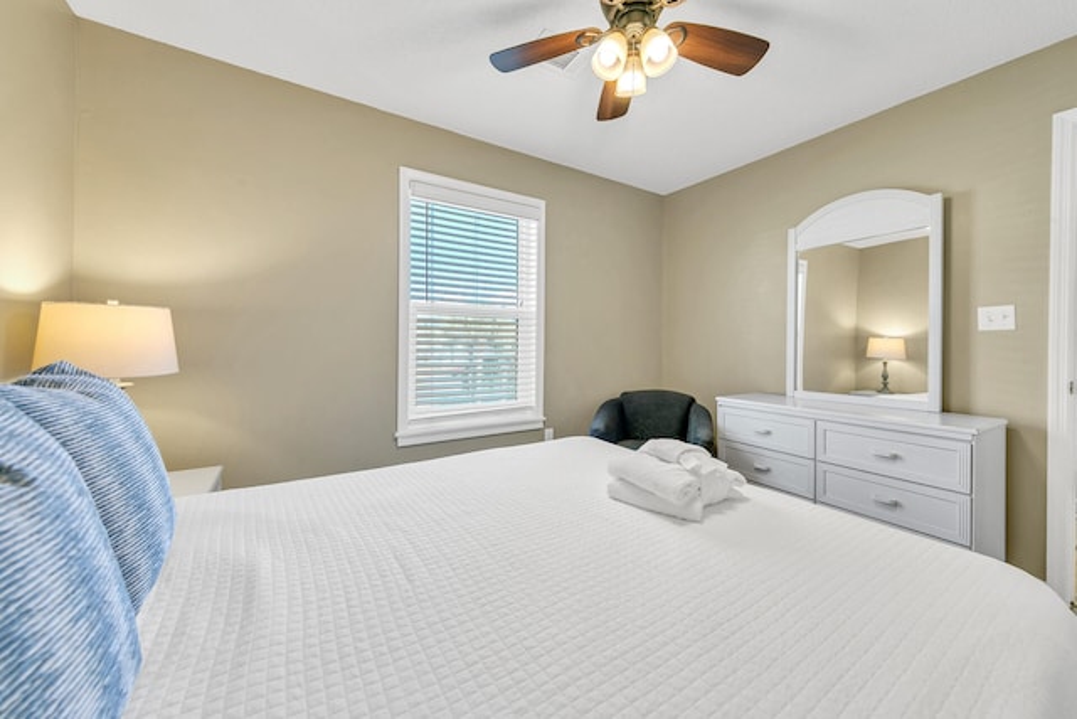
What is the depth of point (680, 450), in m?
1.517
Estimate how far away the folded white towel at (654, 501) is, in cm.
129.2
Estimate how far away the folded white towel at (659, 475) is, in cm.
130.2
